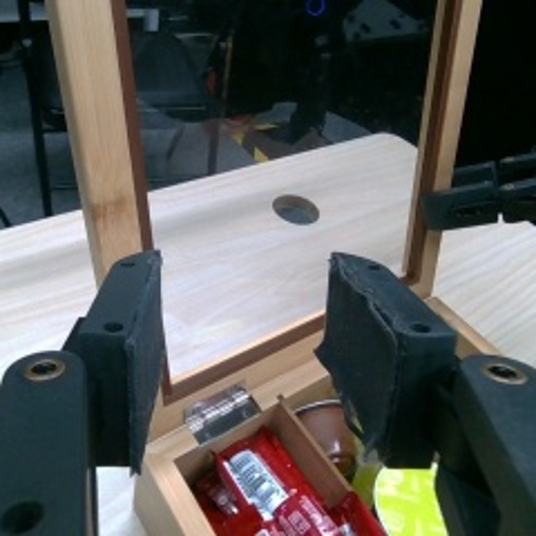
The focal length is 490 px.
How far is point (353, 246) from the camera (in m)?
0.288
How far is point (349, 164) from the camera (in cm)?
25.8
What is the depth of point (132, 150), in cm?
17.7
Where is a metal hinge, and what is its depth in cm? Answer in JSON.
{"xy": [217, 414], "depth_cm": 24.7}
